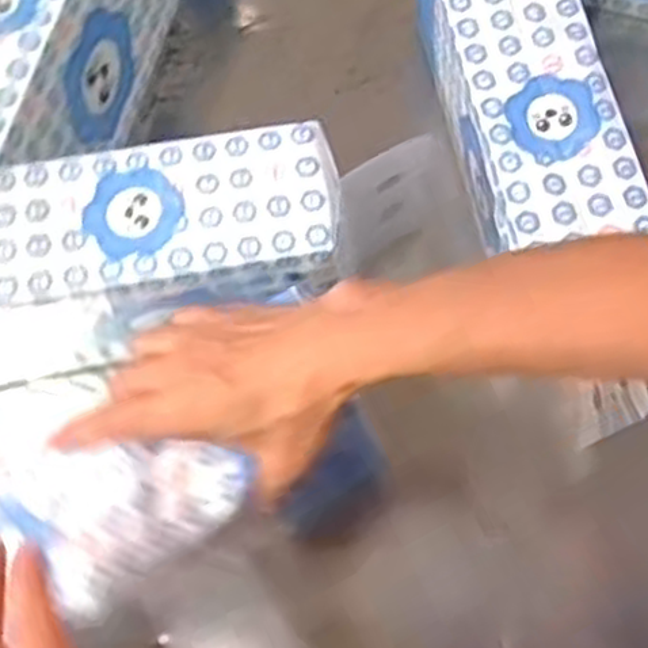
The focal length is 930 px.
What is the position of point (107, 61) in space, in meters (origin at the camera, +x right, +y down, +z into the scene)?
(-0.165, -0.203, 0.732)

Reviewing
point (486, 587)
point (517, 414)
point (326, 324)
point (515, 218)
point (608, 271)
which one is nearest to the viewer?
point (608, 271)

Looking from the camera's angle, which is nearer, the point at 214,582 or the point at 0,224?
the point at 0,224

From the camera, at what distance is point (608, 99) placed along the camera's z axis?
0.586 m

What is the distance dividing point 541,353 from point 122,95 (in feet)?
1.585

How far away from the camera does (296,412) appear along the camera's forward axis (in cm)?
47.3

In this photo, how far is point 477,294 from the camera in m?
0.437

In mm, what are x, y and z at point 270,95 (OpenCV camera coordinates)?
(-46, -203, 824)

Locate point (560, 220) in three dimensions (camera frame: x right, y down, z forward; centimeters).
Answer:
(14.7, -6.5, 56.4)

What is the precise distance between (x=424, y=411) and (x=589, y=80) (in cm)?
33.4

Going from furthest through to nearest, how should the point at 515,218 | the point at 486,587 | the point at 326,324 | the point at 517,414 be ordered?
1. the point at 517,414
2. the point at 486,587
3. the point at 515,218
4. the point at 326,324

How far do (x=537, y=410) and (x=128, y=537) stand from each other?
38.9 cm

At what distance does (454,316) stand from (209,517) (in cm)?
18.3

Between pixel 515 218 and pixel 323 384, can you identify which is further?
pixel 515 218

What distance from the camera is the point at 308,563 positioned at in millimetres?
662

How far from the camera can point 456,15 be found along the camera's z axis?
622 millimetres

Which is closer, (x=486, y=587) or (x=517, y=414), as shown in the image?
(x=486, y=587)

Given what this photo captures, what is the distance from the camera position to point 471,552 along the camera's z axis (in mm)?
660

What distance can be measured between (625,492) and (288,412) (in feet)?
1.316

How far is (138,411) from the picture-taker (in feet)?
1.680

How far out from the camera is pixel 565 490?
2.571ft

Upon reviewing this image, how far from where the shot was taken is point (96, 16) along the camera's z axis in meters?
0.698

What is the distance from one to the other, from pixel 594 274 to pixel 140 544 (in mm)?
283
